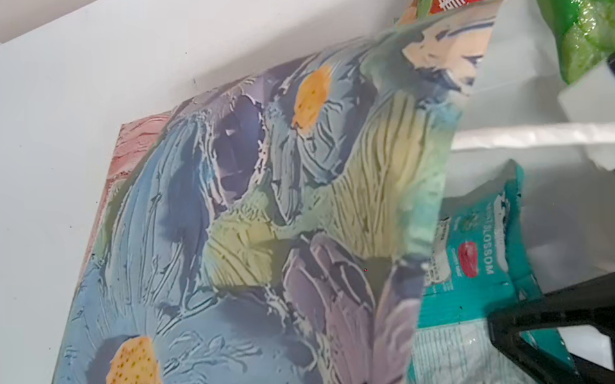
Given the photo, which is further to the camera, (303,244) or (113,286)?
(113,286)

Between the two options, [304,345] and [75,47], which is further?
[75,47]

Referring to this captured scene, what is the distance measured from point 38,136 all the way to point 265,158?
41.0 centimetres

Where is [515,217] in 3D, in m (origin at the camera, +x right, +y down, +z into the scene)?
(0.106, 0.012, 0.206)

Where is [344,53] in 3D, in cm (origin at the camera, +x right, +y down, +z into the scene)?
(1.3, -4.3, 14.1)

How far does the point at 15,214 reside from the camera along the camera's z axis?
0.452 meters

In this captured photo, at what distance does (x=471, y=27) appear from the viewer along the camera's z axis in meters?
0.107

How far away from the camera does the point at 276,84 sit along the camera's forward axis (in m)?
0.158

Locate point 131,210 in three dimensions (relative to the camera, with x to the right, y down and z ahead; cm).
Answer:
(-7.0, 0.6, 19.1)

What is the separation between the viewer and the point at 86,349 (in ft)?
0.603

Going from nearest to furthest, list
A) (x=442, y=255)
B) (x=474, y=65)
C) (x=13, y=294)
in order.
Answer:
1. (x=474, y=65)
2. (x=442, y=255)
3. (x=13, y=294)

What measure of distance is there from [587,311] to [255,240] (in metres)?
0.122

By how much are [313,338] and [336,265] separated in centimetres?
1.8

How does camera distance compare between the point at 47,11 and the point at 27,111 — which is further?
the point at 47,11

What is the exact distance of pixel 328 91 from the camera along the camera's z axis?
134mm

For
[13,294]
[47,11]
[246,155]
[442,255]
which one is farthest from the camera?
[47,11]

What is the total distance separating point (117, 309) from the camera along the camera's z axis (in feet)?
0.590

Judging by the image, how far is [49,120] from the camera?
473 millimetres

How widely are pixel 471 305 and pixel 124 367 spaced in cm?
15.1

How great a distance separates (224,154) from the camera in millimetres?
162

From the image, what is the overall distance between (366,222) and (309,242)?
0.076 feet

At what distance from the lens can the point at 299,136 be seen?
13.7cm
